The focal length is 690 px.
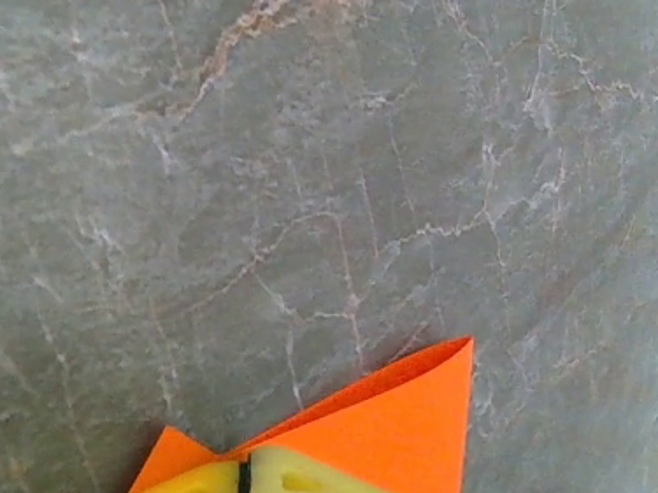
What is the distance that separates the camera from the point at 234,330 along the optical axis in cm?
8.9

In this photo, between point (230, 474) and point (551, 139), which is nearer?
point (230, 474)

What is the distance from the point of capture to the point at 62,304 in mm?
69

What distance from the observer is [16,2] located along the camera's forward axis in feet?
0.195

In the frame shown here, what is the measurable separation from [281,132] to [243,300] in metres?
0.022

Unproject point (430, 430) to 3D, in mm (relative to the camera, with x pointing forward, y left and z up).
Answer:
(129, -18, -33)

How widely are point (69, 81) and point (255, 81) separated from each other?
0.083 feet

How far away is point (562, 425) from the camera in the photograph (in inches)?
7.46

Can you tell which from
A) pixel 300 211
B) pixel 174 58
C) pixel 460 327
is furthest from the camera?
pixel 460 327

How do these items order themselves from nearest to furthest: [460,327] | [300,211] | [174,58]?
[174,58], [300,211], [460,327]

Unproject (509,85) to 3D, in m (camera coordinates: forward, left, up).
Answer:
(0.134, -0.034, 0.031)

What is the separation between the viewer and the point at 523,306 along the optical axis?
156 millimetres

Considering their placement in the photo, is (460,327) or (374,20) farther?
(460,327)

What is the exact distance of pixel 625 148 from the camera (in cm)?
18.8

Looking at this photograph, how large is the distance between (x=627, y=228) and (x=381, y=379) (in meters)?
0.115

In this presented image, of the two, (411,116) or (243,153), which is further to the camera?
(411,116)

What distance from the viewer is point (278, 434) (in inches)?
3.92

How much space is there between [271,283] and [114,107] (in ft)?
0.110

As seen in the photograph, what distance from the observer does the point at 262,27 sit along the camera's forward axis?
8.3 cm

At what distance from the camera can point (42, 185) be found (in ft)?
0.213

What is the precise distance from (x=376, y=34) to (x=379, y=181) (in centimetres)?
2.2

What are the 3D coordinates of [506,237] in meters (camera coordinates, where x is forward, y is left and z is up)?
(0.144, -0.035, 0.002)

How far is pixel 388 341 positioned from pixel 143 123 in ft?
0.201
